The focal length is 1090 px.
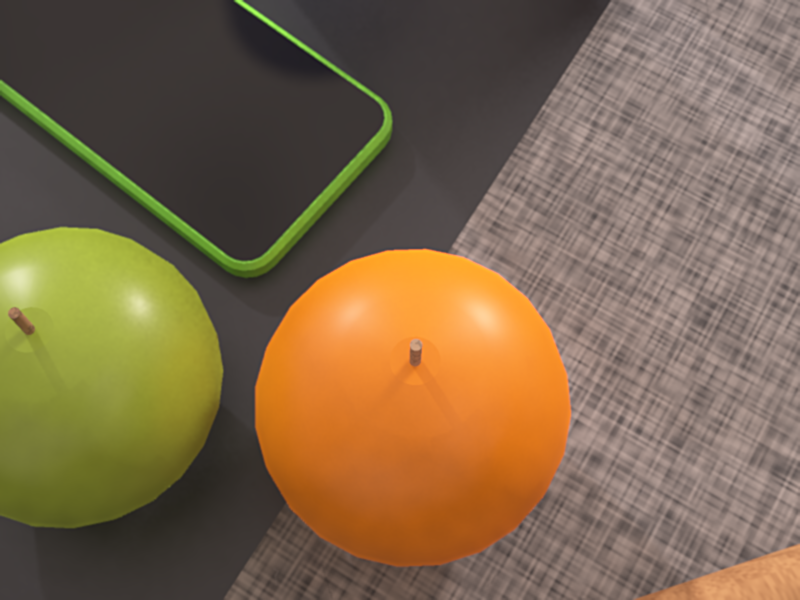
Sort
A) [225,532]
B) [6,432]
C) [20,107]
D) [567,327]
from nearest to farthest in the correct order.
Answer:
[6,432] < [225,532] < [567,327] < [20,107]

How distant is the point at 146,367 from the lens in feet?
0.784

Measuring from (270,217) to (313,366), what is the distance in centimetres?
8.5

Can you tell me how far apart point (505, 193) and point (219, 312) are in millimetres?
90

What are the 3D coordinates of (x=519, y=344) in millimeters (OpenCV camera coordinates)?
(26, 10, 237)

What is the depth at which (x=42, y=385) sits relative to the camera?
0.757 ft

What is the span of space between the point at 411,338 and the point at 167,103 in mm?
133

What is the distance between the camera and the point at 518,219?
1.040 feet

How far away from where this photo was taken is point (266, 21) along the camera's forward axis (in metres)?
0.333

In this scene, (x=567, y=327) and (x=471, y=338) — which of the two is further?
(x=567, y=327)

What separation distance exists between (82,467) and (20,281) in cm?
4.3

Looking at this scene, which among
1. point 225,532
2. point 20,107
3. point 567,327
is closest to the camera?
point 225,532

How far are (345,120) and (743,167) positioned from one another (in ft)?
0.389

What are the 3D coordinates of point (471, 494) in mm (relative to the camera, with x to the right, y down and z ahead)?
(15, 41, 230)

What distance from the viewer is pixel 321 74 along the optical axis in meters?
0.326

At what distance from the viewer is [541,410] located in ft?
0.776

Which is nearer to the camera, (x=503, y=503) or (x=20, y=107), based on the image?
(x=503, y=503)

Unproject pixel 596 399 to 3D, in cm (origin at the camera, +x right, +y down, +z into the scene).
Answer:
(5.4, 2.7, 29.7)

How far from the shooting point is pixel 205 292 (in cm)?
30.9

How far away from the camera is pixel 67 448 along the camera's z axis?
9.17 inches

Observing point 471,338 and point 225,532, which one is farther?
point 225,532

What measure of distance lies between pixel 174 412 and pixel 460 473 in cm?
6.7

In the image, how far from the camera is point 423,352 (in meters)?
0.229
